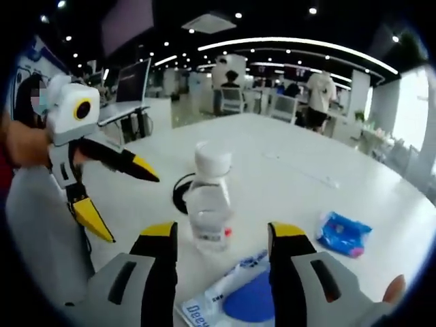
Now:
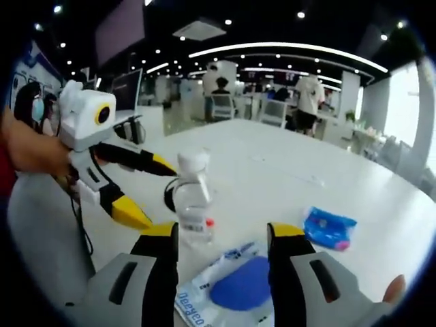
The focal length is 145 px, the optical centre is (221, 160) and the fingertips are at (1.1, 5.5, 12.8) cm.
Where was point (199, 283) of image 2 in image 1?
[212, 295]
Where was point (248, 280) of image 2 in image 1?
[264, 290]
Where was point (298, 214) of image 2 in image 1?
[315, 218]
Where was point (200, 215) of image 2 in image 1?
[216, 221]
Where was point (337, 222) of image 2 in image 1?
[353, 228]
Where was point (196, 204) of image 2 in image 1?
[211, 208]
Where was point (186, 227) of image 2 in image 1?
[200, 237]
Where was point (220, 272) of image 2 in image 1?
[235, 283]
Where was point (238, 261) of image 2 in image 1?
[254, 270]
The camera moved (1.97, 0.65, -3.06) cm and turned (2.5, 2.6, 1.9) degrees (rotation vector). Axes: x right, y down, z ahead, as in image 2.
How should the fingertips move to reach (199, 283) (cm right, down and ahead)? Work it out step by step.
Same point in image 1: (212, 295)
Lens distortion: too large to triangulate
Depth ~ 15.0 cm
Right of the camera ~ -3.0 cm
Down from the camera ~ 17.7 cm
From the fingertips = (right, down, depth) - fingertips = (-3.0, 17.7, 15.0) - (1.1, 5.5, 12.8) = (-4.1, 12.2, 2.2) cm
Between the fingers? no
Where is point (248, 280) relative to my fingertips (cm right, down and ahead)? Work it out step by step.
Same point in image 1: (264, 290)
Lens distortion: too large to triangulate
Depth ~ 15.4 cm
Right of the camera ~ 4.1 cm
Down from the camera ~ 17.4 cm
From the fingertips = (right, down, depth) - fingertips = (4.1, 17.4, 15.4) - (1.1, 5.5, 12.8) = (3.0, 11.9, 2.6) cm
Between the fingers? no
